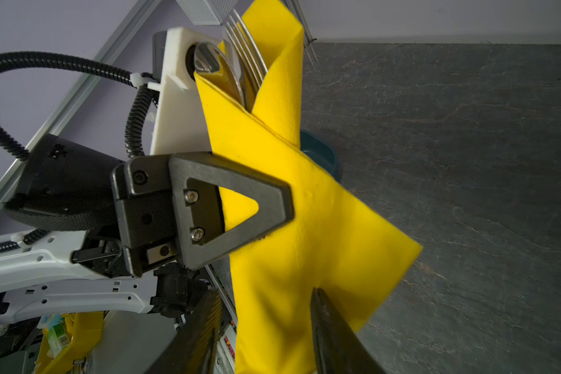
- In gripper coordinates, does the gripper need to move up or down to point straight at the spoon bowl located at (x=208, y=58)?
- up
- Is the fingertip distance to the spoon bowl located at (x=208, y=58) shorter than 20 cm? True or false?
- true
